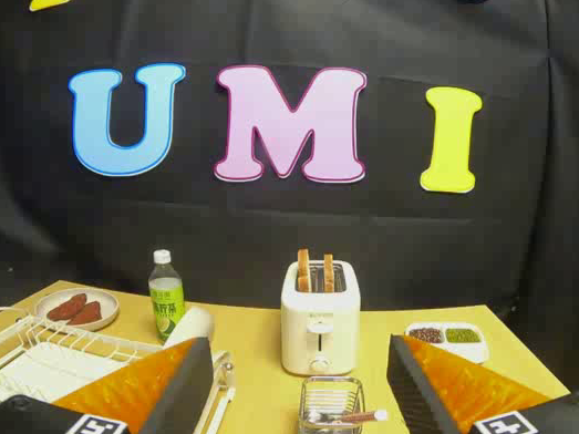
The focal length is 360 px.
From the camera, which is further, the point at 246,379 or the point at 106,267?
the point at 106,267

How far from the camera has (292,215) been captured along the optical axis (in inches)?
32.53

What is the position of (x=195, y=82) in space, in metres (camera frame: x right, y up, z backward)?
(-0.223, 0.355, -0.771)

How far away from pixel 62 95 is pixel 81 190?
0.978 ft

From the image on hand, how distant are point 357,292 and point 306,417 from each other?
232mm

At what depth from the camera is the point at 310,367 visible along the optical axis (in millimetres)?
517

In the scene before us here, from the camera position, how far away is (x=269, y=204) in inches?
32.31

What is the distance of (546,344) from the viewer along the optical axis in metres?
0.828

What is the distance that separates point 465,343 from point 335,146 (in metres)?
0.553

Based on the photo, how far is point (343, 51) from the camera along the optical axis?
0.778 m

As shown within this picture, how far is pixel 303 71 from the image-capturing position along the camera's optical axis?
0.774m

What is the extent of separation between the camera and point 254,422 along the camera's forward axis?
0.429 m

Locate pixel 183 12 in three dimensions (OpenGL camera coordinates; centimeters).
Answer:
(-27.7, 58.3, -74.7)

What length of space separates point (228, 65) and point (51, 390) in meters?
0.838

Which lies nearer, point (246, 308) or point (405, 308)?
point (246, 308)

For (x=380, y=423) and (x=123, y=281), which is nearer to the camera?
(x=380, y=423)

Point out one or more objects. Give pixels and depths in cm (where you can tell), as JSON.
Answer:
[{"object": "white wire dish rack", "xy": [32, 352]}, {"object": "green-labelled bottle", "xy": [164, 295], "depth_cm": 58.1}, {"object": "white rounded plate", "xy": [195, 324]}, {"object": "white toaster", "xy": [318, 321], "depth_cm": 50.1}]

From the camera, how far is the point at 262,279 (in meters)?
0.860
